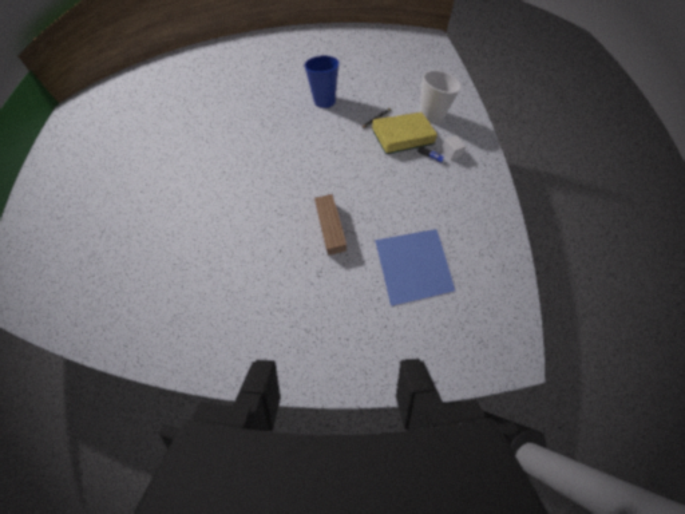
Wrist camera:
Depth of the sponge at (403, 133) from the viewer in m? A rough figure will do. 0.47
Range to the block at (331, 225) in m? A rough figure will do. 0.41
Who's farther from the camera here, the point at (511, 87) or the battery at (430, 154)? point at (511, 87)
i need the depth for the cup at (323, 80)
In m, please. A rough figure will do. 0.45
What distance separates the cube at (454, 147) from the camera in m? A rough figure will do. 0.46
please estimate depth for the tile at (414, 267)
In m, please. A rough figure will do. 0.42
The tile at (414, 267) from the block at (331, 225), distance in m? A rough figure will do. 0.14
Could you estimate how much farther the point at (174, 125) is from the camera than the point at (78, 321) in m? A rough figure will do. 0.15
